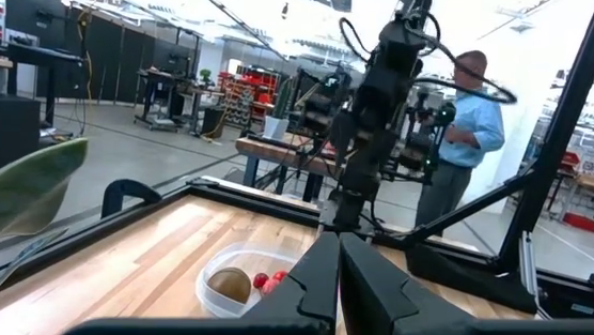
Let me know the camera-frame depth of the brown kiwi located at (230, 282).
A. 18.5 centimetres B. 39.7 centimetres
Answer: B. 39.7 centimetres
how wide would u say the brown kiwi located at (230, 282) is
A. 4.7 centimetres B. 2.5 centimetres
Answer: A. 4.7 centimetres
